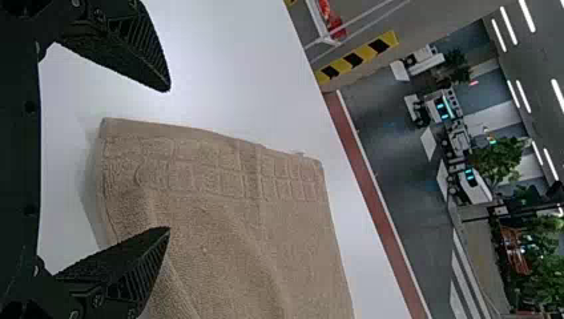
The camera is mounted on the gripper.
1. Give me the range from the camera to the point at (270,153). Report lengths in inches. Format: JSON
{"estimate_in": 14.9}
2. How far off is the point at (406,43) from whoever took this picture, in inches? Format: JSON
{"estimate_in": 80.7}
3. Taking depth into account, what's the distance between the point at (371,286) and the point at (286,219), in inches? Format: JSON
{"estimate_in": 9.3}
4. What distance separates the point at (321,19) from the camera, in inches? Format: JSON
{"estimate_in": 69.2}
